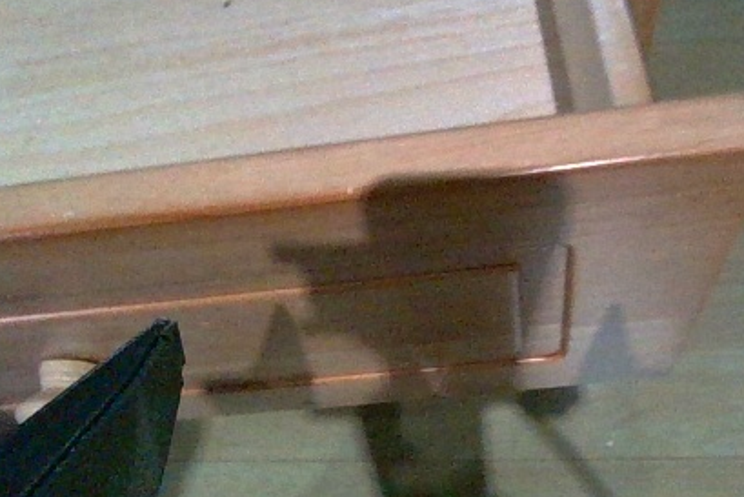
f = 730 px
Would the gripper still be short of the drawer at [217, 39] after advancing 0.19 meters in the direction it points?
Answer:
yes
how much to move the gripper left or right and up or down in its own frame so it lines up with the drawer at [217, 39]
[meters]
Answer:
0.099 meters left, 0.039 meters down
